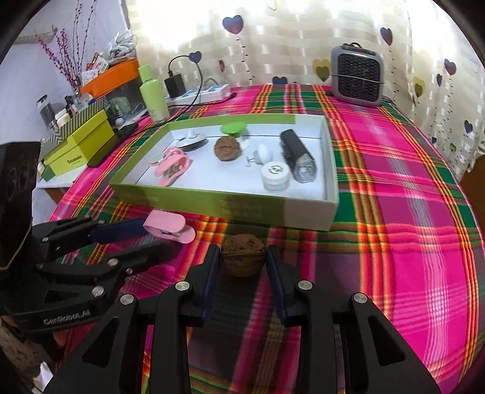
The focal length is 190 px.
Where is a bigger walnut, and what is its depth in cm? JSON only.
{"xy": [226, 148], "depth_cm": 20.3}
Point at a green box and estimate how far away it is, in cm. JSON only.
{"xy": [276, 209], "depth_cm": 13.3}
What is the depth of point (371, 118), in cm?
25.5
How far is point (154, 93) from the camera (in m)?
0.334
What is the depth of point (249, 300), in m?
0.115
